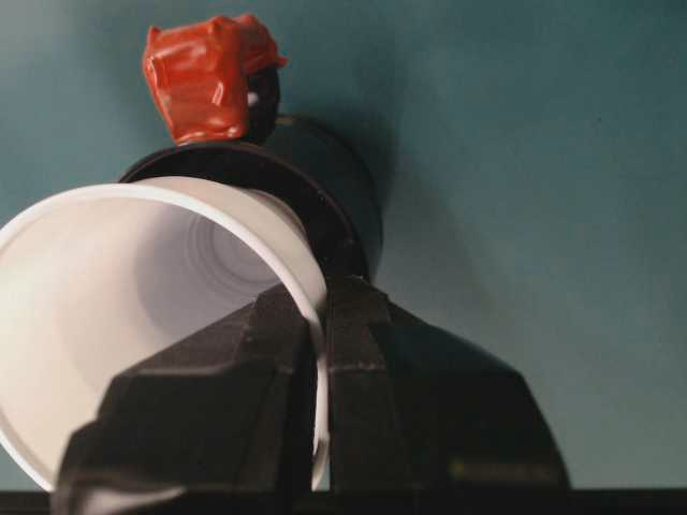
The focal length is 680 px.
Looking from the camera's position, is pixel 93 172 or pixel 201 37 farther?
pixel 93 172

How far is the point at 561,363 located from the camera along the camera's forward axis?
0.236m

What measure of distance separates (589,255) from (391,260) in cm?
6.6

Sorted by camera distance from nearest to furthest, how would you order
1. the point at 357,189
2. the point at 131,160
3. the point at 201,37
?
the point at 201,37 < the point at 357,189 < the point at 131,160

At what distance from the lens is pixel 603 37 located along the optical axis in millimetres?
196

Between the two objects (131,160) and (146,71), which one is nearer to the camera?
(146,71)

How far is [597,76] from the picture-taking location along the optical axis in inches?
7.91

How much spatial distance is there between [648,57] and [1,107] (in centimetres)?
20.9

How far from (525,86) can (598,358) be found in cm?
9.7

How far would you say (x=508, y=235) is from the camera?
22.2cm

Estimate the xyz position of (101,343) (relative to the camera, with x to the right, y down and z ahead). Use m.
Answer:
(-0.055, 0.012, 0.145)

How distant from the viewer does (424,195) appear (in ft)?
0.723

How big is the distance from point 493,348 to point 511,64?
0.314 ft

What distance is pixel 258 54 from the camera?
16.7 cm

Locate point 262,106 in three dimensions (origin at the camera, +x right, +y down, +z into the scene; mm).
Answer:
(-25, -47, 175)

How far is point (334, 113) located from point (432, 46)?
0.120 feet

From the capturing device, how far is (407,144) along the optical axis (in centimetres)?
21.5

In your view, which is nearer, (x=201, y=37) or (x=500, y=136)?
(x=201, y=37)

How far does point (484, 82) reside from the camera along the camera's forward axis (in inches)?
8.08

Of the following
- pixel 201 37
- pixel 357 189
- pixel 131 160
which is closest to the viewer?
pixel 201 37

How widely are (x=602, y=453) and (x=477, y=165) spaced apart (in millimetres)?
118

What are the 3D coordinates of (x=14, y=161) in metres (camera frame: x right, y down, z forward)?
(-0.119, -0.044, 0.232)

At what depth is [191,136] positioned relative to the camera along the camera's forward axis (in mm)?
159
